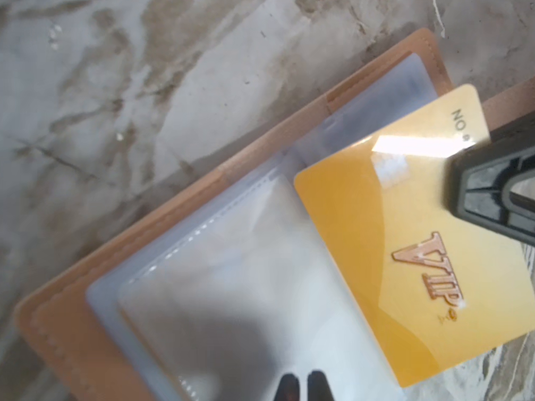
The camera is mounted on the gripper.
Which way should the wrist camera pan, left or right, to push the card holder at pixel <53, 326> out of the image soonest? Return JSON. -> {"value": "right"}
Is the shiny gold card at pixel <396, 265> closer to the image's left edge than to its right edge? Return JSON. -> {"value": "no"}
